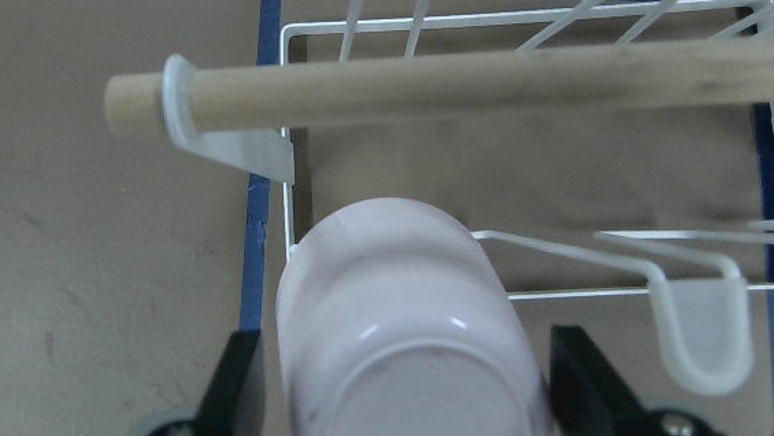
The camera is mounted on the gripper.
(1) Nearest to the fingers out of the small pale pink plastic tumbler near (x=404, y=359) and the wooden-tipped rod near (x=465, y=82)?
Solution: small pale pink plastic tumbler
